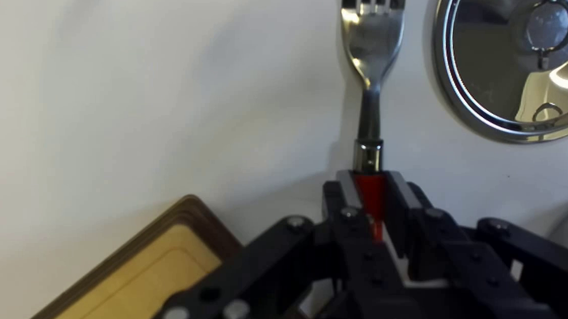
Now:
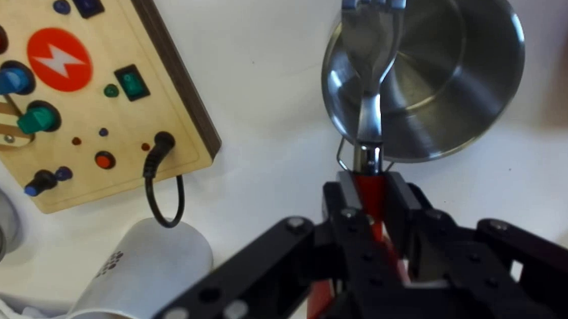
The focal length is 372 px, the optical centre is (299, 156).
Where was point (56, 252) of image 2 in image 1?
out of view
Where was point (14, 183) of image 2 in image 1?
out of view
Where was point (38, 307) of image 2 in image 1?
out of view
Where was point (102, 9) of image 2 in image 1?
out of view
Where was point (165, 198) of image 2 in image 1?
out of view
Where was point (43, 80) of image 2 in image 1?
out of view
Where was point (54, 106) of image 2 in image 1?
out of view
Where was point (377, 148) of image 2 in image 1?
moved
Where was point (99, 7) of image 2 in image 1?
out of view
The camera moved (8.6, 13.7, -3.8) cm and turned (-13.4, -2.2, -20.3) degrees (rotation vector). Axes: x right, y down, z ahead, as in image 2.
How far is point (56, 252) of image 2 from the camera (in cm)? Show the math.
Match in image 1: out of view, so can't triangulate
Estimated depth ≈ 35.0 cm
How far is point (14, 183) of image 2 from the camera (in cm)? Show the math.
Match in image 1: out of view, so can't triangulate
Estimated depth ≈ 31.8 cm
